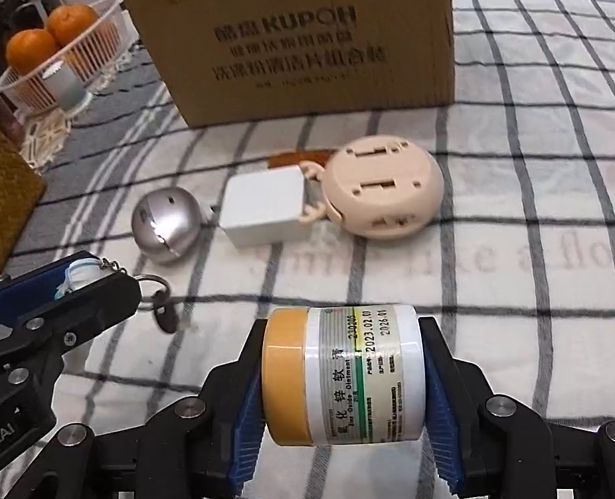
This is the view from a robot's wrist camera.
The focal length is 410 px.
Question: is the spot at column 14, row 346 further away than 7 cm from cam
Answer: yes

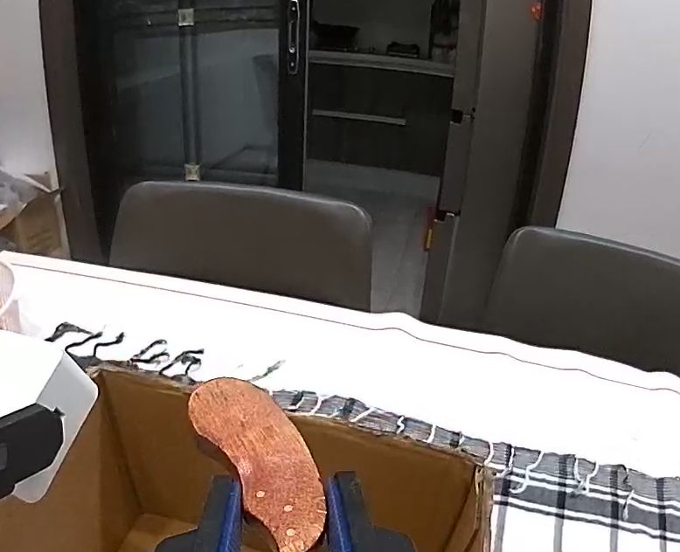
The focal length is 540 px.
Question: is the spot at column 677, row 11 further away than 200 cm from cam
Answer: no

